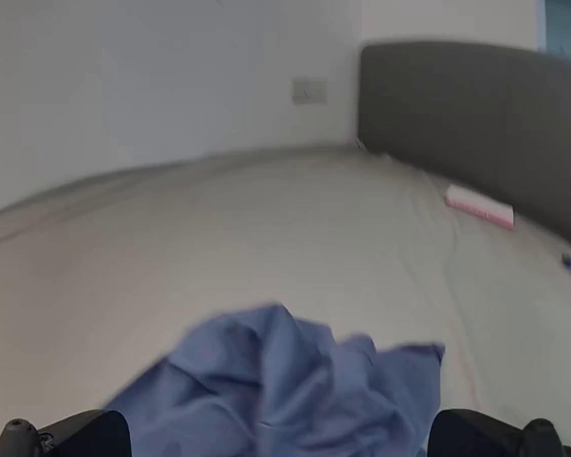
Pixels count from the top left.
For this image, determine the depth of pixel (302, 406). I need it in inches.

6 inches

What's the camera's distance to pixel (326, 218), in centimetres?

60 centimetres

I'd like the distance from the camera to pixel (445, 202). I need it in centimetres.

73 centimetres

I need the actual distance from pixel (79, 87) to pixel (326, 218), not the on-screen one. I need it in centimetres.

98 centimetres

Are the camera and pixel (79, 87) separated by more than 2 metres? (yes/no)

no

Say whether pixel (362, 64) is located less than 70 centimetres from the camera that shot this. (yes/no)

no

